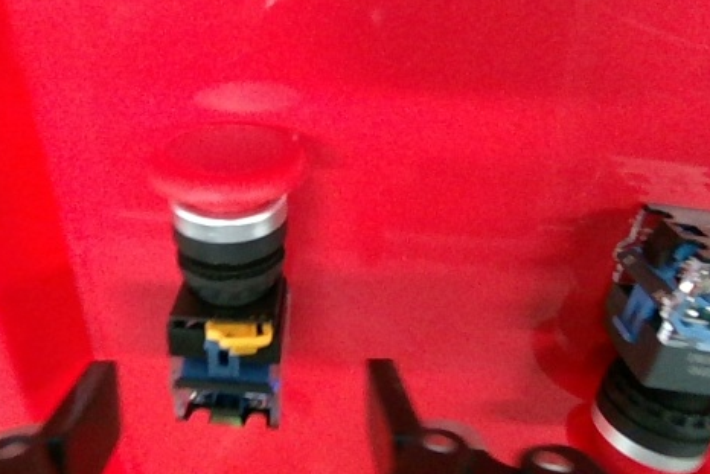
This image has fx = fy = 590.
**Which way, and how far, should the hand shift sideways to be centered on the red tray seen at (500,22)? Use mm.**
Right: 63 millimetres.

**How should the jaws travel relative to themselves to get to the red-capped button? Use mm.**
Left: 2 millimetres, up: 68 millimetres, back: 20 millimetres.

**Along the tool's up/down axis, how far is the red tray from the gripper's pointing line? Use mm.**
Up: 104 millimetres.

